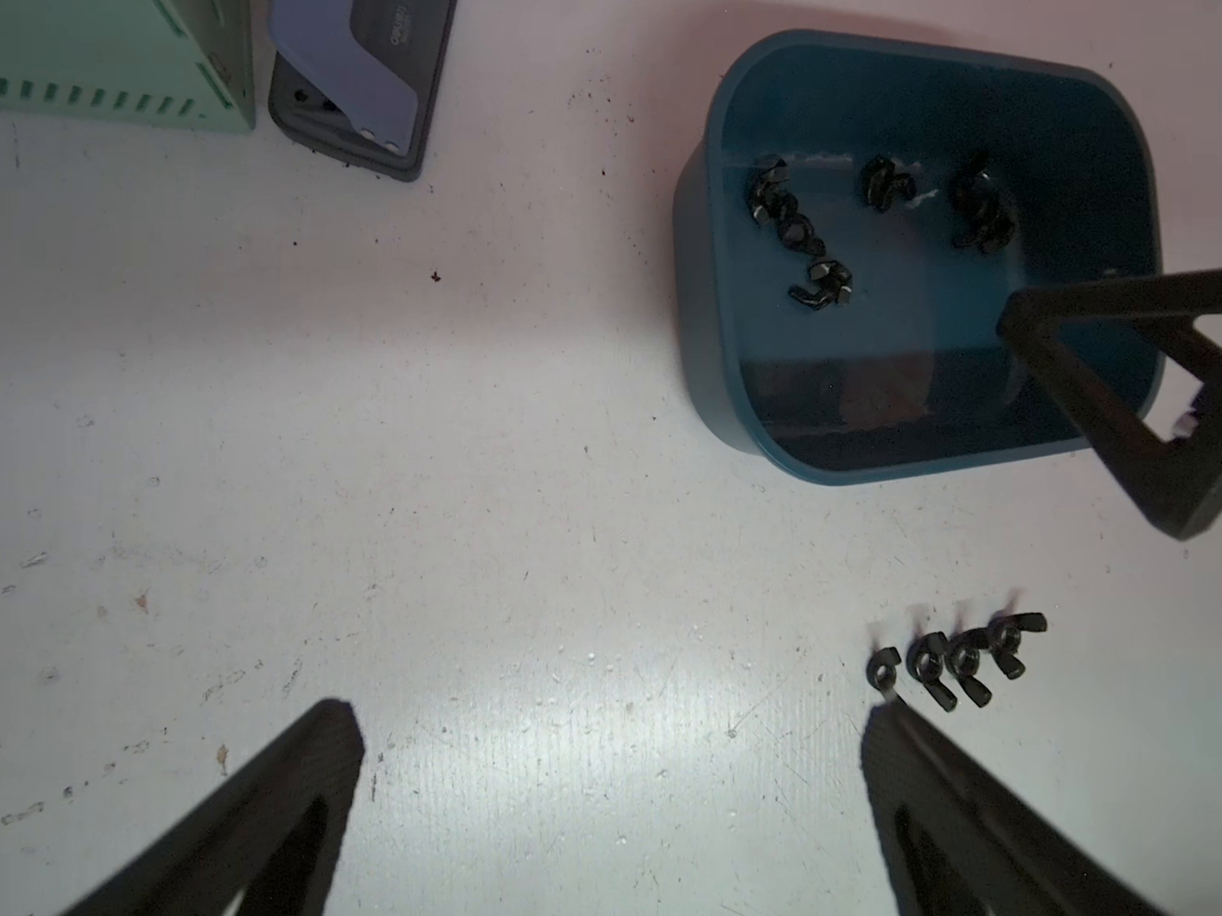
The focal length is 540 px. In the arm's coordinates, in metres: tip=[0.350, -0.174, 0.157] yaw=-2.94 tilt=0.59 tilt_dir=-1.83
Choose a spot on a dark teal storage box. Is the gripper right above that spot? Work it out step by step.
Dark teal storage box: pixel (874, 390)
Spot straight below the gripper: (512, 572)
Error right in the image ≈ 0.193 m
Error up in the image ≈ 0.082 m
Image right, in the arm's axes = (cos(yaw), sin(yaw)) = (cos(-2.94), sin(-2.94)) = (-0.980, -0.200)
Image up, in the arm's axes = (-sin(yaw), cos(yaw)) = (0.200, -0.980)
Move = error right × image right + error up × image up = 0.193 × (-0.980, -0.200) + 0.082 × (0.200, -0.980) = (-0.173, -0.119) m
New position = tip + move = (0.350, -0.174) + (-0.173, -0.119) = (0.177, -0.293) m
Distance to move = √((-0.173)² + (-0.119)²) = 0.210 m
Lined up (within 0.02 m)? 0.210 ≥ 0.02, so no
